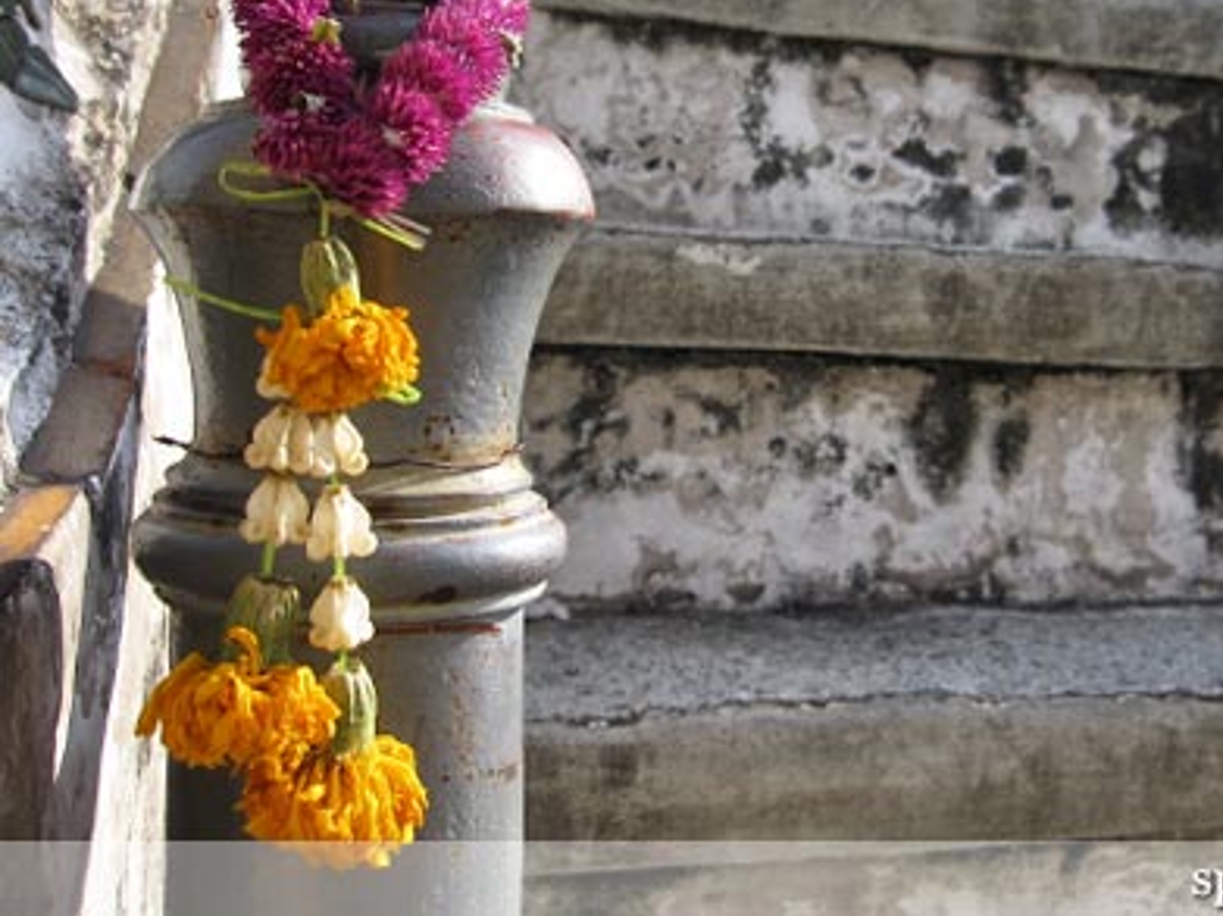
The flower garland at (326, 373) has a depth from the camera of 73 centimeters.
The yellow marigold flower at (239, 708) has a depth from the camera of 73 centimeters.
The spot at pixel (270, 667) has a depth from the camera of 75 centimeters.
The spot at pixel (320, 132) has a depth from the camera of 75 centimeters.
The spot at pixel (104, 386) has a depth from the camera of 83 centimeters.
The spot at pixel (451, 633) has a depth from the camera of 80 centimeters.
